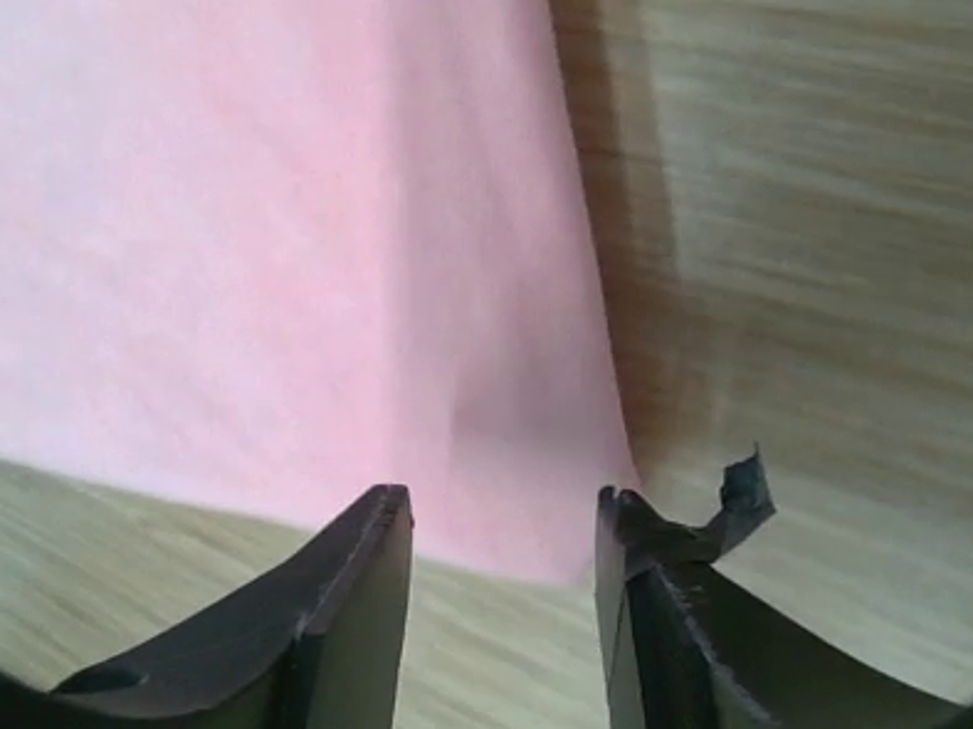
Suppose you drive the end effector forward by 47 mm. Would you still come up short of the pink cloth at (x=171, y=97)? Write 1 for yes and 0 for no. Answer: 1
Check whether the pink cloth lies right of the TCP. Write 1 for yes and 0 for no. Answer: 0
